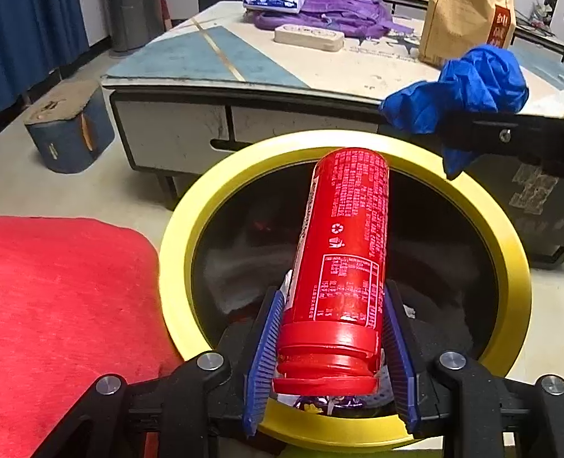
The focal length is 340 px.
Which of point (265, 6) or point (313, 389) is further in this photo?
point (265, 6)

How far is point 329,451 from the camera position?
152 millimetres

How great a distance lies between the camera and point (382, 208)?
4.61 inches

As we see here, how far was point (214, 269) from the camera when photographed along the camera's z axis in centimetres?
28.0

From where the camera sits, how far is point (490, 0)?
462mm

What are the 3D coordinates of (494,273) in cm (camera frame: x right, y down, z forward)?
(16.6, 3.7, 23.2)

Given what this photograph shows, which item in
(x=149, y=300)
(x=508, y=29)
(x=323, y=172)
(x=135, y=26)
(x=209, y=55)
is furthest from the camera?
(x=135, y=26)

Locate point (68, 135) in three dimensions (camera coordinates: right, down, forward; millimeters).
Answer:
(-753, -309, 996)

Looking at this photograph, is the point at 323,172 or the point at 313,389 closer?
the point at 313,389

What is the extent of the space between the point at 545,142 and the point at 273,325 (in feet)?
0.339

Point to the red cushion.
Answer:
(3, 334)

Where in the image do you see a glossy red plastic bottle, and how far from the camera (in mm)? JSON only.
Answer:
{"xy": [343, 263], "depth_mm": 103}

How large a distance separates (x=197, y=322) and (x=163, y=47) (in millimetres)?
782

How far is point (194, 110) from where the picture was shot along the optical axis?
0.657 m

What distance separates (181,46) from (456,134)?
0.796 metres

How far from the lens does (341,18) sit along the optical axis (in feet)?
2.497

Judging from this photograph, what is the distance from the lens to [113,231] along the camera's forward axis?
19.5cm

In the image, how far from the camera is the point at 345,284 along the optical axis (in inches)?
3.94

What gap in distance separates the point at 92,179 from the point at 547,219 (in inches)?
54.10
